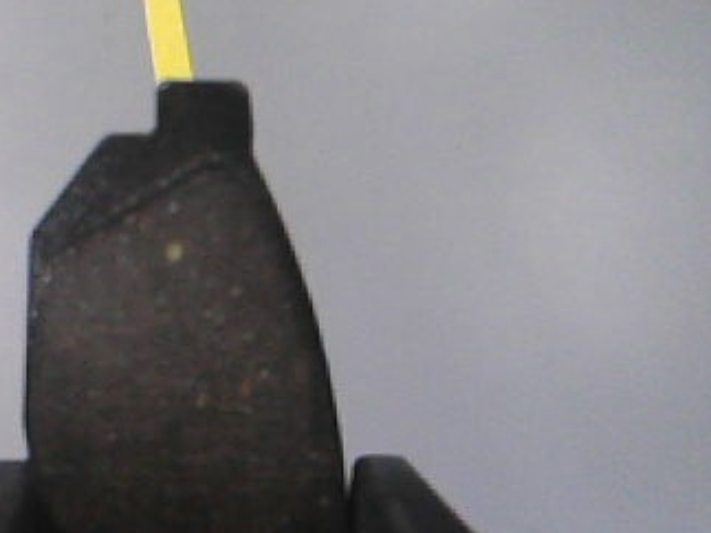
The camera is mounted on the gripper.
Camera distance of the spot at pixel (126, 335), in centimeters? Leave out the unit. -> 11.4
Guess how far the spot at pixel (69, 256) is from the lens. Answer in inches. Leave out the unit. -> 4.6
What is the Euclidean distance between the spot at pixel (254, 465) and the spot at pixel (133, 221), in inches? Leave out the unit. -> 1.2
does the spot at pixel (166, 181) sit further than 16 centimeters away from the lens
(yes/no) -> no
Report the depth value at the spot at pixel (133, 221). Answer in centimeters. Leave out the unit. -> 11.6
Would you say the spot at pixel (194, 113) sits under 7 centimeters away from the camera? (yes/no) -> no
